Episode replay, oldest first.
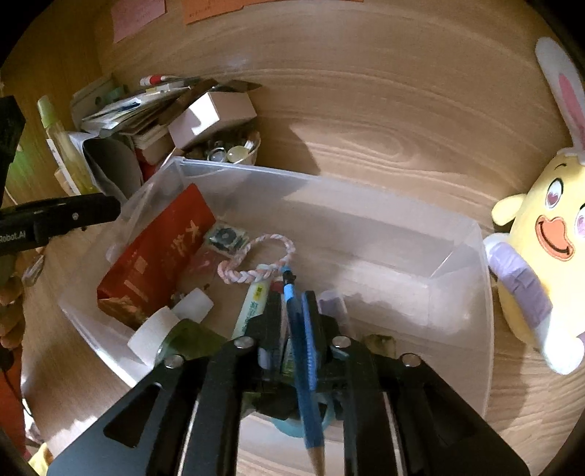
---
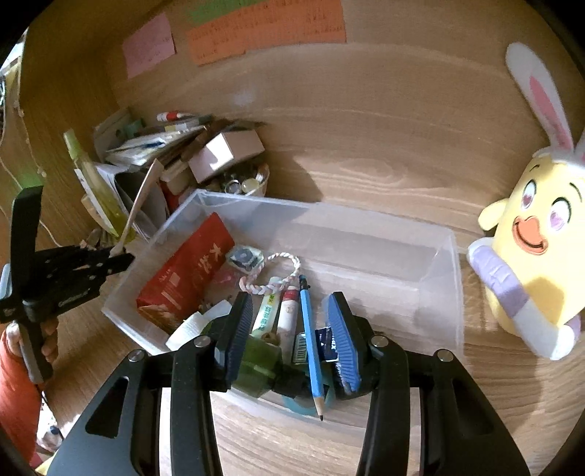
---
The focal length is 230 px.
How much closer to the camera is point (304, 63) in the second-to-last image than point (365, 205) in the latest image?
11.8 centimeters
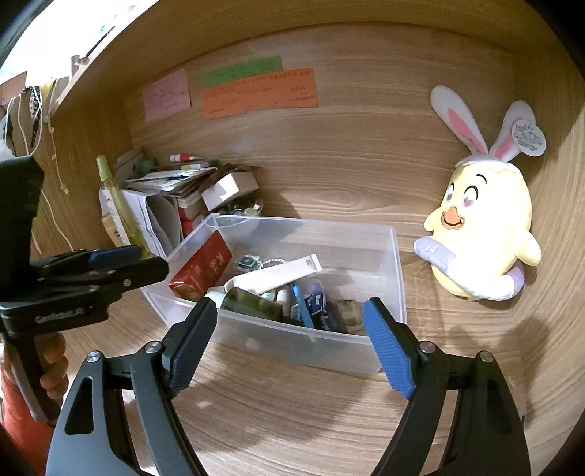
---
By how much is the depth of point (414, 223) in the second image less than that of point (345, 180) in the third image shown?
18.3 centimeters
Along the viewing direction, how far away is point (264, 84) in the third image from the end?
20.3 centimeters
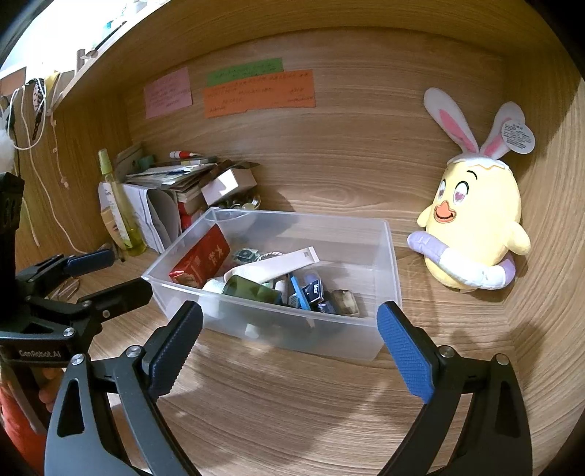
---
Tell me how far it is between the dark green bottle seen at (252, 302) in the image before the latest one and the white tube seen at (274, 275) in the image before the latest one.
6.3 centimeters
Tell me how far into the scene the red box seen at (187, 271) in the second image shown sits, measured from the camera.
20.2 centimeters
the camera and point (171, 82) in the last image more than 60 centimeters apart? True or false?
false
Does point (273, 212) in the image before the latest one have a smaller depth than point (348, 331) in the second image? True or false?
false
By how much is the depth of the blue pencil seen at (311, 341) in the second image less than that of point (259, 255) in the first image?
4.5 centimeters
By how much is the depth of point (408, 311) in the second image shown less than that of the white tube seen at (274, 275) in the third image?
8.3 centimeters
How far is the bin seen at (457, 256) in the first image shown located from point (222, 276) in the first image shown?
18.3 centimeters
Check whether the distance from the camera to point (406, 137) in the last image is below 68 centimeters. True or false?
true
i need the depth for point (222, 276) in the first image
17.1 centimeters
